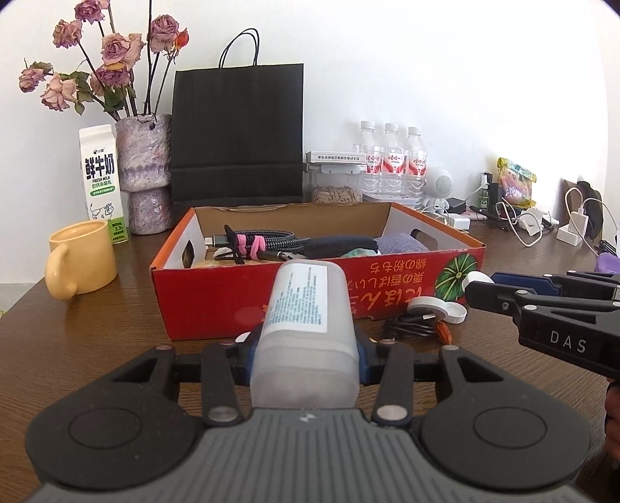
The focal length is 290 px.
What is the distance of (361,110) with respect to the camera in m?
0.619

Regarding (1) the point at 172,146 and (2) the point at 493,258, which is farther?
(1) the point at 172,146

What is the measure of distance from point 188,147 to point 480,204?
2.546ft

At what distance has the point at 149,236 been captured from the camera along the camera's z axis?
521mm

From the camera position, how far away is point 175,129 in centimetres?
47.0

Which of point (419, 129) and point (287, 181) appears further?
point (419, 129)

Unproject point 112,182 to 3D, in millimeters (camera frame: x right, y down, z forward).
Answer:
(-365, -142, 438)

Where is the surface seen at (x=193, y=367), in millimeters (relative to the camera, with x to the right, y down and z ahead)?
(-40, 38, 92)

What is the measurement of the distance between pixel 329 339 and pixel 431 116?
0.750 meters

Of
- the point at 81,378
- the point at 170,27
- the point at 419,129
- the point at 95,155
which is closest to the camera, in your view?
the point at 81,378

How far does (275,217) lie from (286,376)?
0.368 metres

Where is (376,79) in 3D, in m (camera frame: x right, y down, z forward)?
(0.165, -0.438, 0.593)

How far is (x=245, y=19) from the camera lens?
1.595ft

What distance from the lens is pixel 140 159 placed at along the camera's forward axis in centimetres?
45.7

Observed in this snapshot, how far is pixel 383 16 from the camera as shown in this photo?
0.526 meters

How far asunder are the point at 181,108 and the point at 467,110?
73.5 cm

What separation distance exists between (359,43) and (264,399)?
2.451 feet

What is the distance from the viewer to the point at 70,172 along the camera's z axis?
1.725 ft

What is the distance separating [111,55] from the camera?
30.2 centimetres

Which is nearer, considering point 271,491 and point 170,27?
point 271,491

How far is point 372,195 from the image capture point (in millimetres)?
603

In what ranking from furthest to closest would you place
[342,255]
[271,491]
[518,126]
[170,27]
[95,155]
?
[518,126]
[95,155]
[170,27]
[342,255]
[271,491]

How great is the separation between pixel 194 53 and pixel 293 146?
34.3cm
